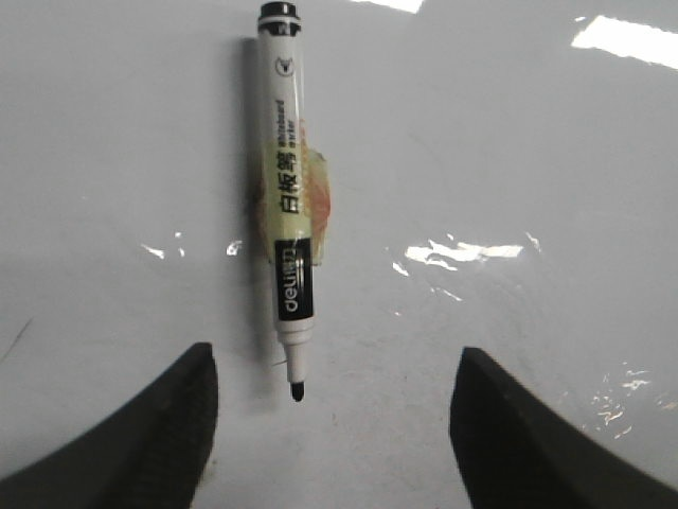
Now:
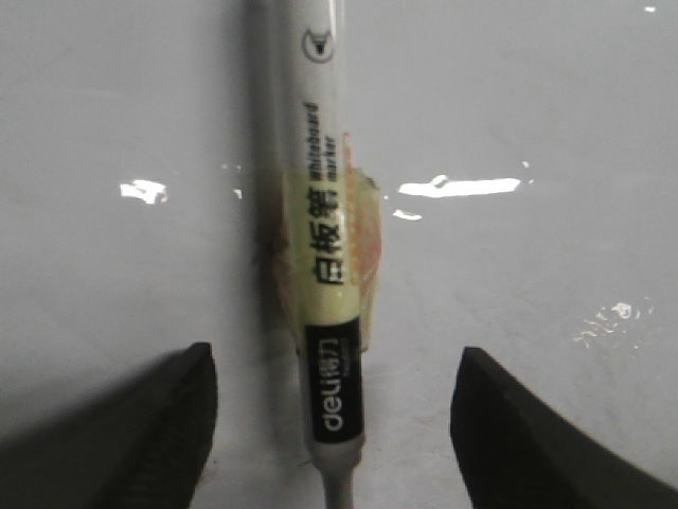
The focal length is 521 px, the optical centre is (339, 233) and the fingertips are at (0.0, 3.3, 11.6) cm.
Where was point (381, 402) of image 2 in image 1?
[335, 325]
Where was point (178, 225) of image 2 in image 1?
[195, 184]
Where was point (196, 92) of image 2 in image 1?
[211, 100]
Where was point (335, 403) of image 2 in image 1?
[292, 292]
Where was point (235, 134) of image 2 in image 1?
[235, 127]
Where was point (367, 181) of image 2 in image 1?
[318, 155]
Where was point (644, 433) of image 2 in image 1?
[556, 383]
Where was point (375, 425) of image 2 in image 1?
[330, 342]
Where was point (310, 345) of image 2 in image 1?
[277, 253]
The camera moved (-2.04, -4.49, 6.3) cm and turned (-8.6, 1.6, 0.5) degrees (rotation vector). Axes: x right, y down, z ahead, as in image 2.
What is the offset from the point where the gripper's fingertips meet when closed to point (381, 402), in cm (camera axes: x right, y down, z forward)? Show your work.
In image 1: (335, 325)
Lens distortion: small
Without the rotation = (335, 325) rotated by (8.6, -1.6, -0.5) degrees = (321, 246)
Shift in y = 246 − 402 = -156 px
Pixels from centre = 246 − 233 = 13 px
Depth = (focal length × move down − pixels from centre × move ahead) / shift = (521 × (-4.49) − 13 × 6.3) / (-156) = (-2339.29 − 81.9) / (-156) = -2421.19 / (-156) = 15.5 cm
Right of the camera = (x − centre x) × depth / focal length = (381 − 339) × 15.5 / 521 = 1.2 cm
Down from the camera = (y − centre y) × depth / focal length = (402 − 233) × 15.5 / 521 = 5.0 cm
Offset = (right, down, depth) − fingertips = (1.2, 5.0, 15.5) − (0.0, 3.3, 11.6) = (1.2, 1.7, 3.9) cm
Between the fingers? no
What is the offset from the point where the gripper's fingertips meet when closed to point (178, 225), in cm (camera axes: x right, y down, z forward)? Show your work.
In image 1: (195, 184)
Lens distortion: small
Without the rotation = (195, 184) rotated by (8.6, -1.6, -0.5) degrees = (174, 104)
Shift in y = 104 − 225 = -121 px
Pixels from centre = 104 − 233 = -129 px
Depth = (focal length × move down − pixels from centre × move ahead) / shift = (521 × (-4.49) − (-129) × 6.3) / (-121) = (-2339.29 − (-812.7)) / (-121) = -1526.59 / (-121) = 12.6 cm
Right of the camera = (x − centre x) × depth / focal length = (178 − 339) × 12.6 / 521 = -3.9 cm
Down from the camera = (y − centre y) × depth / focal length = (225 − 233) × 12.6 / 521 = -0.2 cm
Offset = (right, down, depth) − fingertips = (-3.9, -0.2, 12.6) − (0.0, 3.3, 11.6) = (-3.9, -3.5, 1.0) cm
Between the fingers? no
